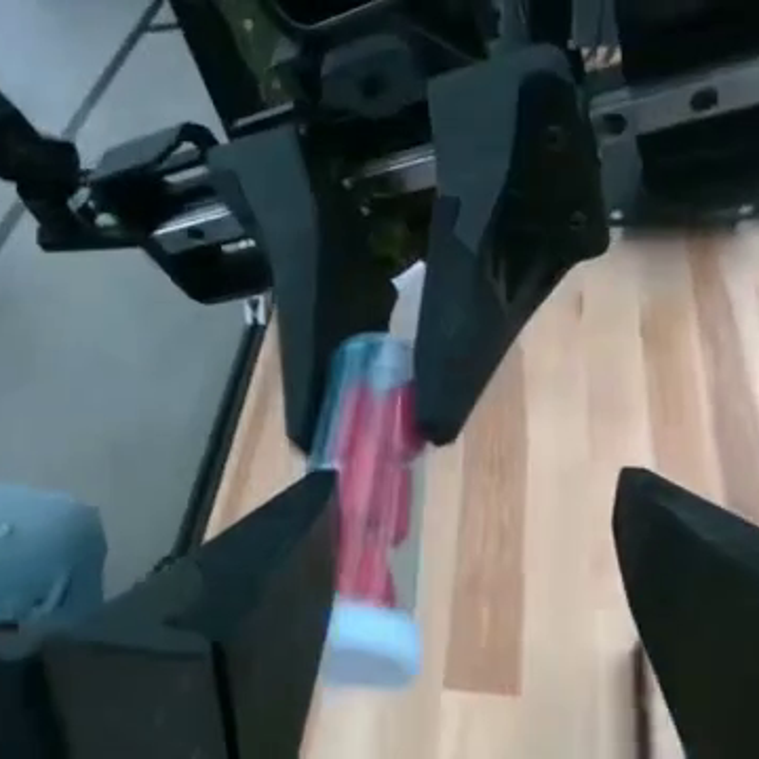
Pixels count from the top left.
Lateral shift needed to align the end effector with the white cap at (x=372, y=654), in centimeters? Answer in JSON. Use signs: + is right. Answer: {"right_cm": -1.7}
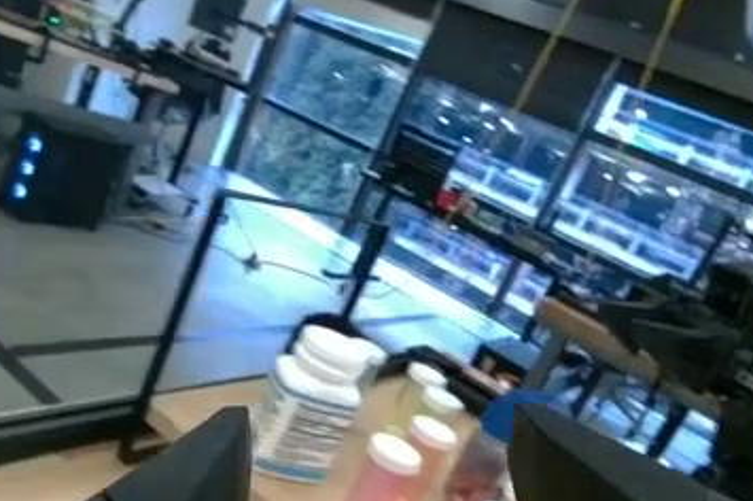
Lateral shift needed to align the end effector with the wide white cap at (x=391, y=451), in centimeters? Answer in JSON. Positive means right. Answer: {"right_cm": 2.6}
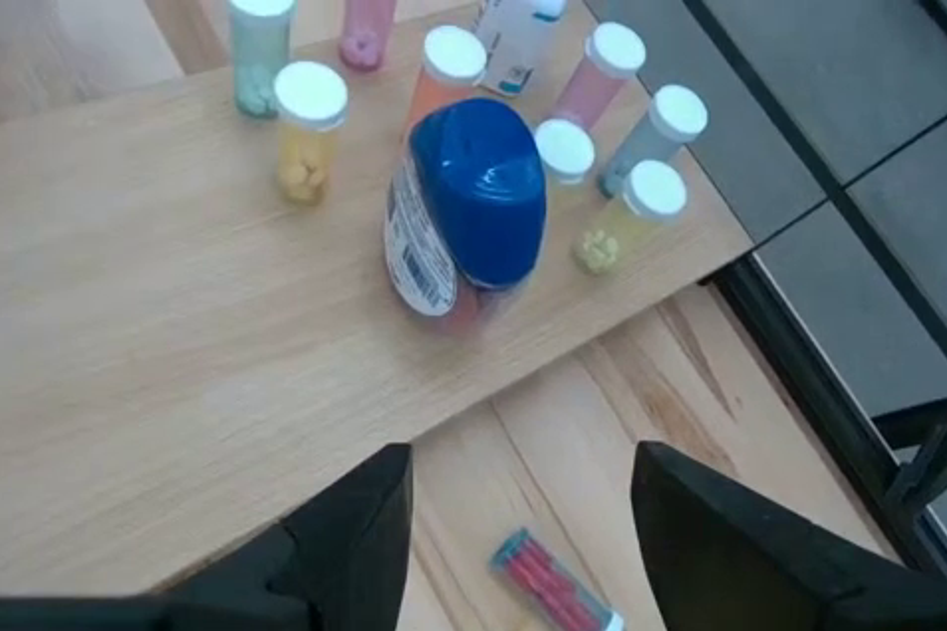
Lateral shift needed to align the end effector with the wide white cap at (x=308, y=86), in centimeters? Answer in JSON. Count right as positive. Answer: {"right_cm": -6.8}
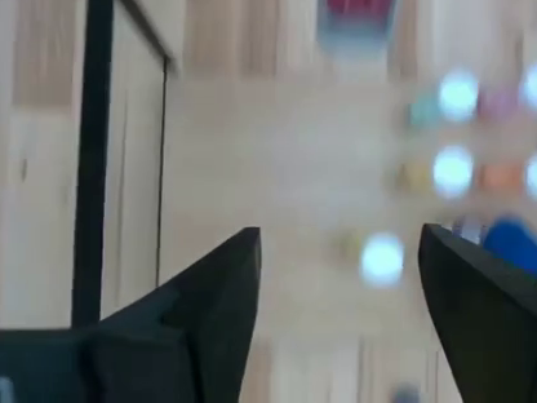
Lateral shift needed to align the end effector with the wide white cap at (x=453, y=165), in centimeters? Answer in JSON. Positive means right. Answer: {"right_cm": 8.5}
